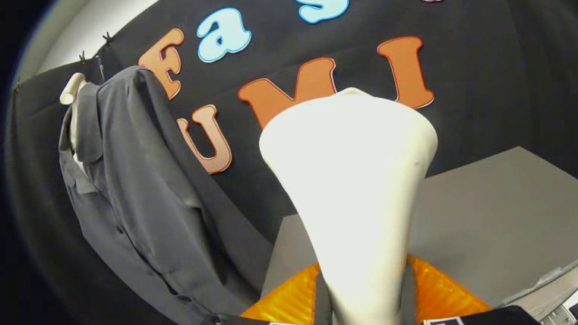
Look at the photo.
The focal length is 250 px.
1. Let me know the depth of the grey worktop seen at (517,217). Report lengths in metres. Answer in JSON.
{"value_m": 0.254}
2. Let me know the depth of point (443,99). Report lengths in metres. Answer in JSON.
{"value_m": 0.842}
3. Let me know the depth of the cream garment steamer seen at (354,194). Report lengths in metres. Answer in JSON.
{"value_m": 0.107}
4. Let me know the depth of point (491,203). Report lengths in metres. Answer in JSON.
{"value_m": 0.314}
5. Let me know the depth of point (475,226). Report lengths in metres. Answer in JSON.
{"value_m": 0.292}
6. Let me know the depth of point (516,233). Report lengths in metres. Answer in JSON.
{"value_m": 0.231}
